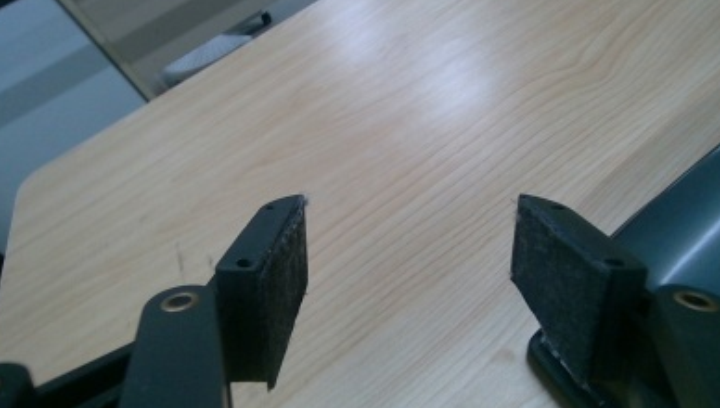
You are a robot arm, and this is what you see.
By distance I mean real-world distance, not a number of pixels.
Input: Between point (403, 293) and point (10, 199), what's the distance? Round it.
Output: 154 cm
Input: Of point (242, 80) and point (403, 293), which has the smaller depth?
Output: point (403, 293)
Input: Please tell me the depth of point (362, 288) as seen from the camera. Round it.
Output: 22 cm
Input: Tell which is farther away: point (10, 199) or point (598, 182).
Output: point (10, 199)
Input: distance from camera to point (312, 104)? Round it.
Output: 36 cm
Input: I'm wondering how far point (242, 80) is from point (362, 288). Round it.
Output: 30 cm
Input: How far from the camera would you say point (377, 319) is? Round it.
Output: 21 cm
